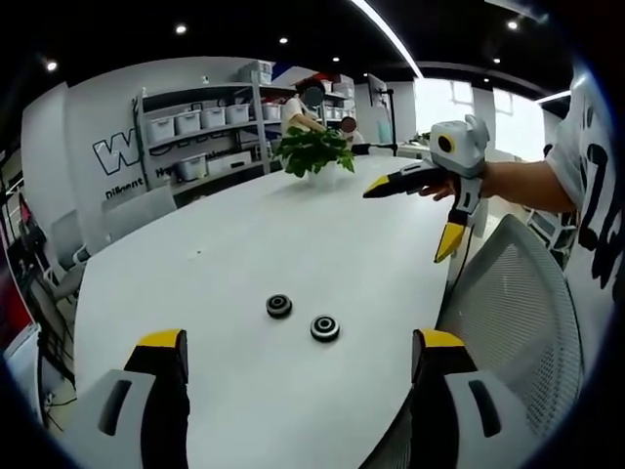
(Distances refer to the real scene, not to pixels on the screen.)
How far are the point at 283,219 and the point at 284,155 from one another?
357mm

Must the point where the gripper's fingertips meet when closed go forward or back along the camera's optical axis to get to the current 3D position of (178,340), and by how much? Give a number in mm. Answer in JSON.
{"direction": "back", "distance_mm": 35}

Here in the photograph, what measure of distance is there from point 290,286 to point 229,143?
2915mm

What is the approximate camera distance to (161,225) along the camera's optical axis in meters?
0.797

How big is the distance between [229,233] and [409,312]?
1.802 feet

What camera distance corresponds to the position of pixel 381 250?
46.2 cm

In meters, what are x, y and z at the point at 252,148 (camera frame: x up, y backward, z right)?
(1.341, -2.788, -0.833)

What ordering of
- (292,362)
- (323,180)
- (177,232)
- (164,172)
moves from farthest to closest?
(164,172)
(323,180)
(177,232)
(292,362)

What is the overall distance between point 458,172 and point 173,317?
540 mm

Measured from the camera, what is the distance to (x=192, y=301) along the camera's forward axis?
1.208ft

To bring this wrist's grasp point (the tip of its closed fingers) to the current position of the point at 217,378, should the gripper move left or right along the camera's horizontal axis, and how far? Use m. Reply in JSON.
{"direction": "left", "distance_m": 0.135}

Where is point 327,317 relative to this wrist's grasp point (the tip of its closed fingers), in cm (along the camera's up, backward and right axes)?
(-6.0, -18.0, 2.5)

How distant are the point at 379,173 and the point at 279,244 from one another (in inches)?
33.82

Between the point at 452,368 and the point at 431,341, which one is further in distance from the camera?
the point at 431,341

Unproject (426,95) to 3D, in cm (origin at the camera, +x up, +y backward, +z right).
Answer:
(371.9, -376.2, 305.4)

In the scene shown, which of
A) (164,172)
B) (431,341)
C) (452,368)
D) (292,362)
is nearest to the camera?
(452,368)

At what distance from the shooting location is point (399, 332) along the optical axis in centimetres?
27.0

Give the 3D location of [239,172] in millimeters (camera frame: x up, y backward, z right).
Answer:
(950, -2761, -990)

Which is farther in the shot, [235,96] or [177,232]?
[235,96]

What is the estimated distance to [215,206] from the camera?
89.9cm

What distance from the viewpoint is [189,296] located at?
1.255 feet

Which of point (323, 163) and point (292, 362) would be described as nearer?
point (292, 362)

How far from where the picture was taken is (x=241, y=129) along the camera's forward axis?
2609 millimetres

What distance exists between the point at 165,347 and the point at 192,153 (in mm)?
2870

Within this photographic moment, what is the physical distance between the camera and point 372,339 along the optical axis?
0.270 m

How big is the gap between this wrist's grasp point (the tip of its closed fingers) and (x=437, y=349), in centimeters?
7.1

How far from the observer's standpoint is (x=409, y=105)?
416.8 cm
